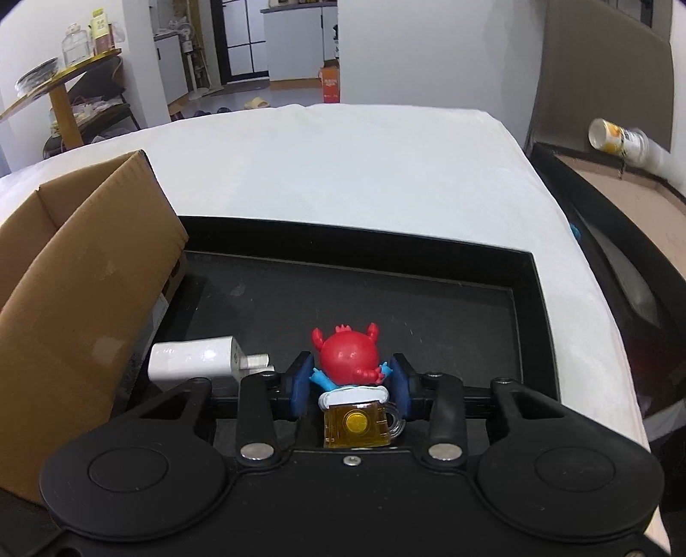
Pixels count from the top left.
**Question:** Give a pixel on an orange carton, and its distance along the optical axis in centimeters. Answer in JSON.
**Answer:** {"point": [331, 83], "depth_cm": 173.2}

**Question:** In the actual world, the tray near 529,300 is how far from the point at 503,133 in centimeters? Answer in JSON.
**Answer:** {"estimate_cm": 34.5}

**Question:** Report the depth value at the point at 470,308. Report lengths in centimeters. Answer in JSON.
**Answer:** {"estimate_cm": 18.5}

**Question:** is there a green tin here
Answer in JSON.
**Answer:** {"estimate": false}

